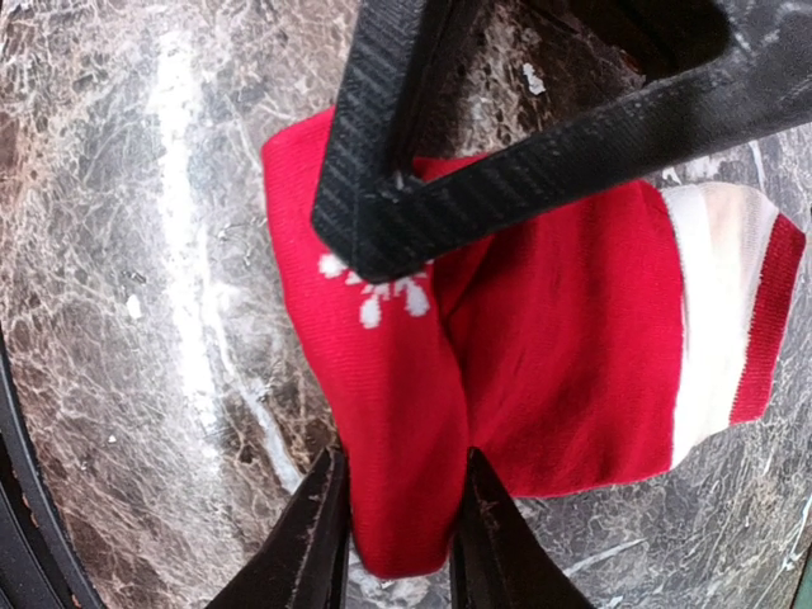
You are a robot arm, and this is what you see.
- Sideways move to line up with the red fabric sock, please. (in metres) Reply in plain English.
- That's 0.030 metres right.
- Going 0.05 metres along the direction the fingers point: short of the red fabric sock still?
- no
